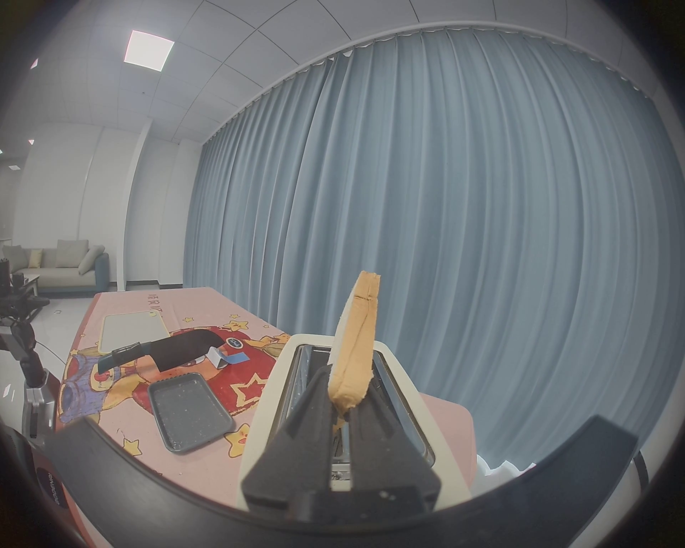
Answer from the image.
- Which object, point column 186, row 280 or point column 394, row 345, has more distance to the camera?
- point column 186, row 280
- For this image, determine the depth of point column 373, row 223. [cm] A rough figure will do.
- 92cm
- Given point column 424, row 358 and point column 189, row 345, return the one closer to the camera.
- point column 189, row 345
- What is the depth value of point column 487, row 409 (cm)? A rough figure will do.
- 62cm
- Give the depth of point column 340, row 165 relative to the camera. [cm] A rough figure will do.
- 103cm
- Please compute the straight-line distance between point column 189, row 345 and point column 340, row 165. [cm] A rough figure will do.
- 113cm
